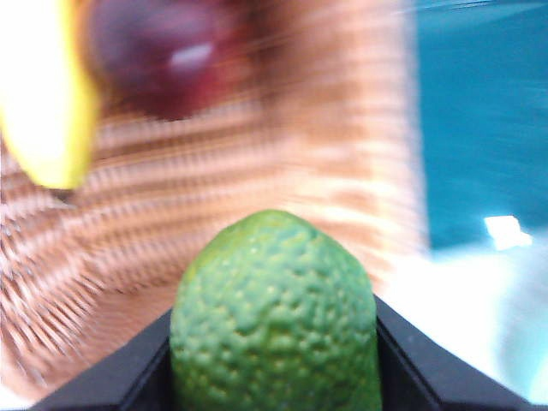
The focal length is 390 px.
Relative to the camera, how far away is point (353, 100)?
177 millimetres

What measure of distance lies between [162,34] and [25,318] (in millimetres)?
140

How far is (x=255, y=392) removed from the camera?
0.237 ft

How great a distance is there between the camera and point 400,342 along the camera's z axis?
0.09 m

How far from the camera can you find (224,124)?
8.65 inches

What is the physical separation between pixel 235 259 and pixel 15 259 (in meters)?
0.15

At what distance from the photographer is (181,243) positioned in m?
0.23

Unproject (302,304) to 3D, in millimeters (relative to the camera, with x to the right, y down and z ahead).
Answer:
(4, 19, 77)

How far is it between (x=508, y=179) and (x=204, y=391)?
24.7 centimetres

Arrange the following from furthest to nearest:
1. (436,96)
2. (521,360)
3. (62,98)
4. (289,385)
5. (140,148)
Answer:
(521,360), (436,96), (140,148), (62,98), (289,385)

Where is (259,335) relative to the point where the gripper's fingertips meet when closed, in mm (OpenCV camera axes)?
(-5, -5, -50)

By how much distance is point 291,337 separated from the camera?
0.07m

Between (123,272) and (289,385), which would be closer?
(289,385)

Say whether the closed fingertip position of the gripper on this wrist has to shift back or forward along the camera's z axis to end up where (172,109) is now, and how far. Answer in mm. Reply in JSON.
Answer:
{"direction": "forward", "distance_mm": 47}

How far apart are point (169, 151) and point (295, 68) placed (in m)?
0.08

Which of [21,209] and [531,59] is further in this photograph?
[531,59]

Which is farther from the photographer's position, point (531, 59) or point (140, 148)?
point (531, 59)

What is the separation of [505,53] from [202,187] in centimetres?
20.0

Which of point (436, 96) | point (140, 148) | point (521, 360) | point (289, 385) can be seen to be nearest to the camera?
point (289, 385)

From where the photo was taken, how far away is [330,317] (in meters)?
0.08

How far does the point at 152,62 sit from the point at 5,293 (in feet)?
0.40

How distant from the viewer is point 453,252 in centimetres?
25.8

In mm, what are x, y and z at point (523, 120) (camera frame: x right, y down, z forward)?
(154, -54, 247)

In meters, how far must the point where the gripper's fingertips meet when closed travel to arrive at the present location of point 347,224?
0.09

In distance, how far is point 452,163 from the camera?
24.6 cm

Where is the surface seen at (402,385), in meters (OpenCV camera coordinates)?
(0.026, 0.038, 0.082)

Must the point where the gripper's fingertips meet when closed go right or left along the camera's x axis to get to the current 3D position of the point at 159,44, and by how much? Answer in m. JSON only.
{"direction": "left", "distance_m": 0.046}
